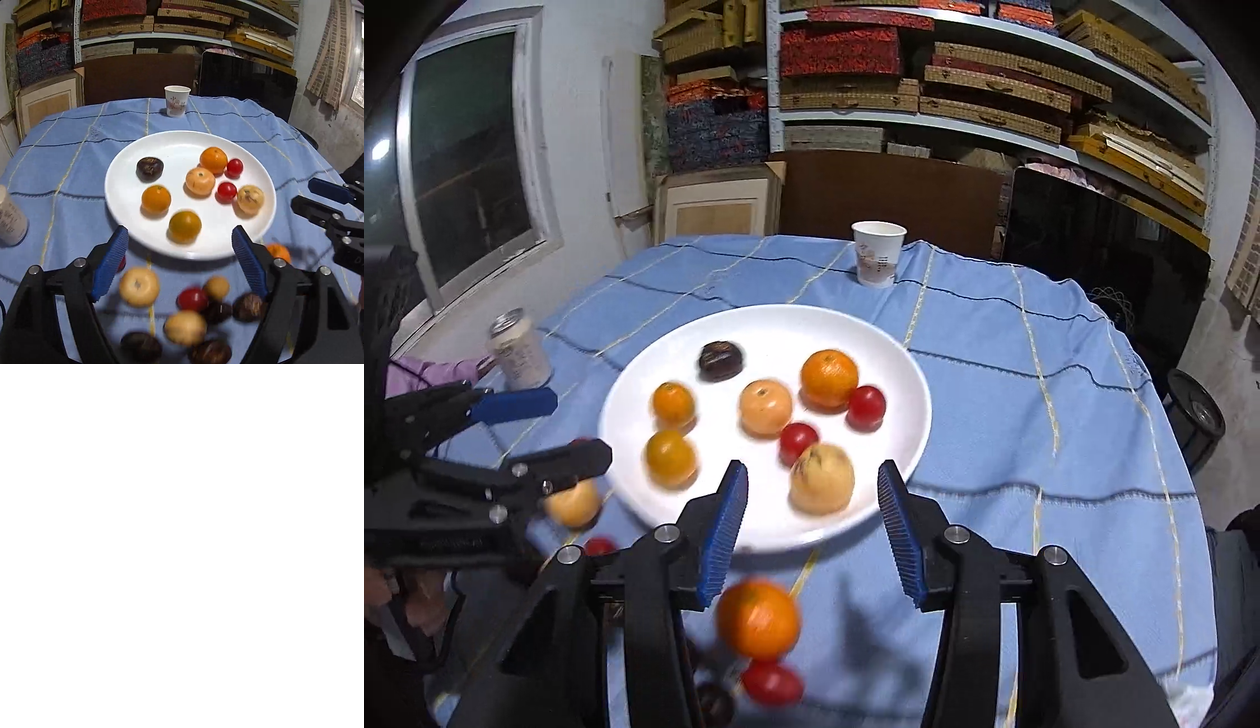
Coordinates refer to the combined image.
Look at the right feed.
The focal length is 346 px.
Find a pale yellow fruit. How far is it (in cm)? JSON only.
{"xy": [823, 477], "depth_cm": 19.2}
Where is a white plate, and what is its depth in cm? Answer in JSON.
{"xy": [901, 359], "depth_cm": 28.6}
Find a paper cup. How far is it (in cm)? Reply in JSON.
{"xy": [879, 252], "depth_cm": 43.0}
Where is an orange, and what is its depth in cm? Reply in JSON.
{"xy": [757, 618], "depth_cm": 13.4}
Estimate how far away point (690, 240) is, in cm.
64.6
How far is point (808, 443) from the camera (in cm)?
22.5
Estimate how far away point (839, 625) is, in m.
0.16
